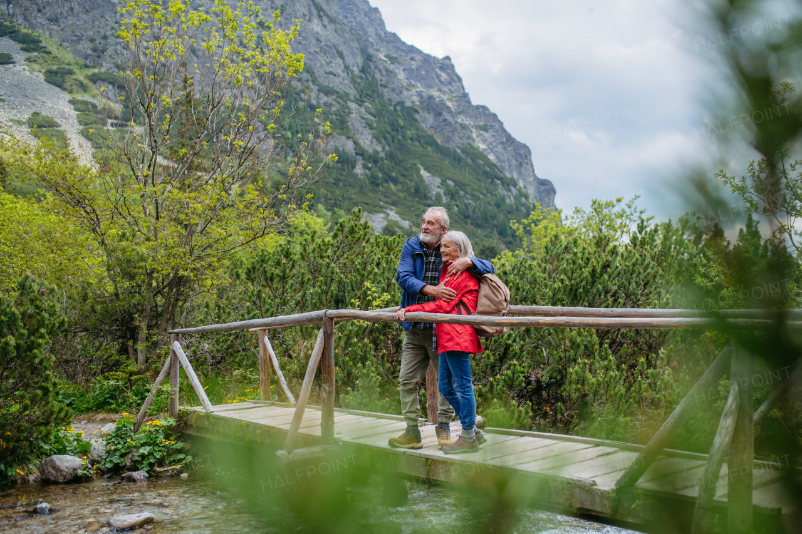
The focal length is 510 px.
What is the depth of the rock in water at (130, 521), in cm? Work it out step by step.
Edge pixels: (107, 524), (153, 515)
True span ≈ 39.0 cm
Span in pixels = √((153 − 107)² + (524 − 515)²) = 47 px
Depth = focal length × true span / span in pixels = 510 × 39.0 / 47 = 423.2 cm
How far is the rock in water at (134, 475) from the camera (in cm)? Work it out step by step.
Edge pixels: (120, 476), (148, 476)
True span ≈ 31.8 cm
Span in pixels = 148 − 120 = 28 px
Depth = focal length × true span / span in pixels = 510 × 31.8 / 28 = 579.2 cm
